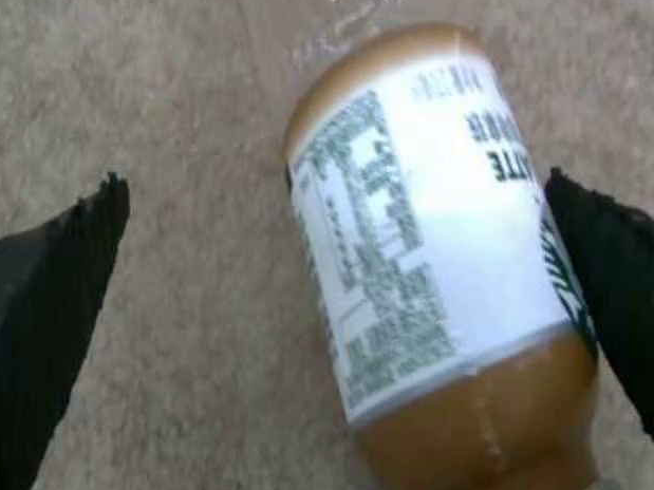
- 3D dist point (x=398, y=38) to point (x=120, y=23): 4.0 in
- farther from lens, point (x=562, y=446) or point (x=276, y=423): point (x=276, y=423)
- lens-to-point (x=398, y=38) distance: 4.4 in
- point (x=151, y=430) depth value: 5.2 in
